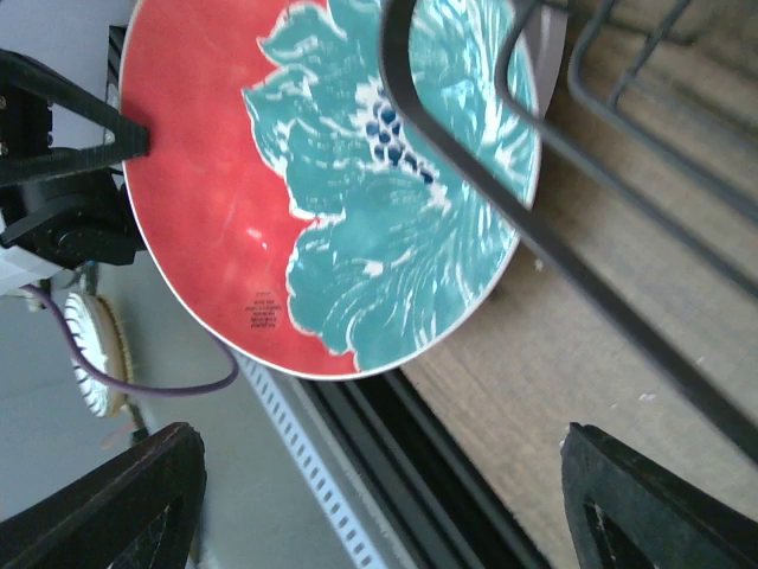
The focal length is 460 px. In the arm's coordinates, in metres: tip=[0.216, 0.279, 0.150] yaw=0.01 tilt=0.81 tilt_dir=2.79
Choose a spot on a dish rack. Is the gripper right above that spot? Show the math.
Dish rack: at (672, 30)
Going straight down, the gripper lands at: (616, 326)
Error right in the picture ≈ 0.011 m
Error up in the picture ≈ 0.109 m
Picture right, in the arm's axes = (cos(yaw), sin(yaw)) = (cos(0.01), sin(0.01)) = (1.000, 0.010)
Picture up, in the arm's axes = (-sin(yaw), cos(yaw)) = (-0.010, 1.000)
Move = error right × picture right + error up × picture up = 0.011 × (1.000, 0.010) + 0.109 × (-0.010, 1.000) = (0.010, 0.109) m
Target = tip + move = (0.216, 0.279) + (0.010, 0.109) = (0.226, 0.388) m
Distance to move = √(0.010² + 0.109²) = 0.109 m
Lined up (within 0.02 m)? 0.109 ≥ 0.02, so no
